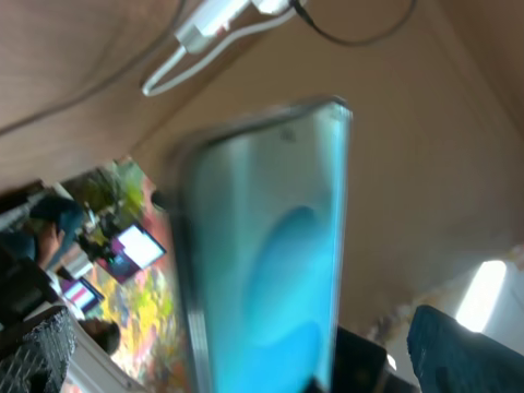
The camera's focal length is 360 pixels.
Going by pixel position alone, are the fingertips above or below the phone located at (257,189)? below
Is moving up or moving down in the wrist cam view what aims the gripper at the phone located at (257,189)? up
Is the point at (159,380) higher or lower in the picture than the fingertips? lower
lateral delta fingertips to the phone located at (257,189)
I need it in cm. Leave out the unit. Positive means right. 0.4
